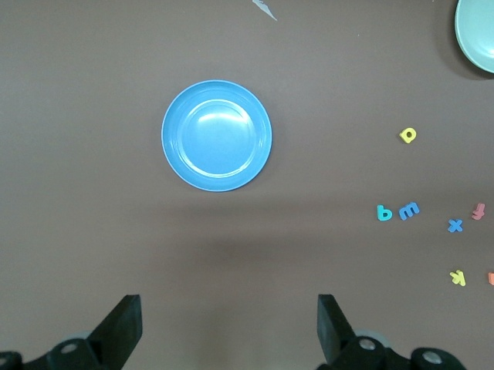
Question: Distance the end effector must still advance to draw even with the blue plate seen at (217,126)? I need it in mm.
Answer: 399 millimetres

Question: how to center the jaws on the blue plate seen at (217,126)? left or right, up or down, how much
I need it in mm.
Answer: left by 49 millimetres and up by 141 millimetres

